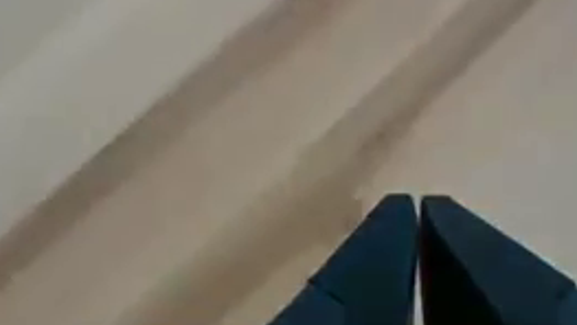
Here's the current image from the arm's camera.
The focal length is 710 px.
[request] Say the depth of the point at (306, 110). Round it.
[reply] 21 centimetres
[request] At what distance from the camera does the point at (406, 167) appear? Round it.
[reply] 20 centimetres
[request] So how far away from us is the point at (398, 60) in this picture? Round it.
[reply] 21 centimetres
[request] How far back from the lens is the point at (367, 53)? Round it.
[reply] 21 centimetres
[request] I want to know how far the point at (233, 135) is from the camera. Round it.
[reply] 21 centimetres
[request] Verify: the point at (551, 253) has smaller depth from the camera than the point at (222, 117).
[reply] Yep
